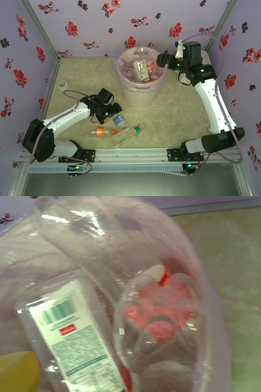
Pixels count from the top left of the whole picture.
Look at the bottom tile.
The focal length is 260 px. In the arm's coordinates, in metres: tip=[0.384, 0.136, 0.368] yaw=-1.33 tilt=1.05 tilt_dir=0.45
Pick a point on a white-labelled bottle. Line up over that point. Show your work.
White-labelled bottle: pixel (74, 345)
Where the gripper would land: (197, 380)
Error right in the image ≈ -0.109 m
Error up in the image ≈ 0.038 m
Image right, in the arm's axes = (cos(yaw), sin(yaw)) = (cos(-1.33), sin(-1.33)) = (0.238, -0.971)
Image up, in the arm's axes = (-sin(yaw), cos(yaw)) = (0.971, 0.238)
Move = error right · image right + error up · image up = -0.109 · (0.238, -0.971) + 0.038 · (0.971, 0.238) = (0.011, 0.115) m
Goal = tip + move = (0.384, 0.136) + (0.011, 0.115) = (0.395, 0.251) m
Distance to move = √(0.011² + 0.115²) = 0.116 m
Lined up before the move (within 0.02 m)? 0.116 ≥ 0.02, so no
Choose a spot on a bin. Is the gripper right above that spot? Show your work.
Bin: pixel (209, 301)
Where the gripper would land: (197, 380)
Error right in the image ≈ 0.013 m
Error up in the image ≈ 0.043 m
Image right, in the arm's axes = (cos(yaw), sin(yaw)) = (cos(-1.33), sin(-1.33)) = (0.238, -0.971)
Image up, in the arm's axes = (-sin(yaw), cos(yaw)) = (0.971, 0.238)
Move = error right · image right + error up · image up = 0.013 · (0.238, -0.971) + 0.043 · (0.971, 0.238) = (0.045, -0.002) m
Goal = tip + move = (0.384, 0.136) + (0.045, -0.002) = (0.429, 0.134) m
Distance to move = √(0.045² + (-0.002)²) = 0.045 m
Lined up (within 0.02 m)? 0.045 ≥ 0.02, so no
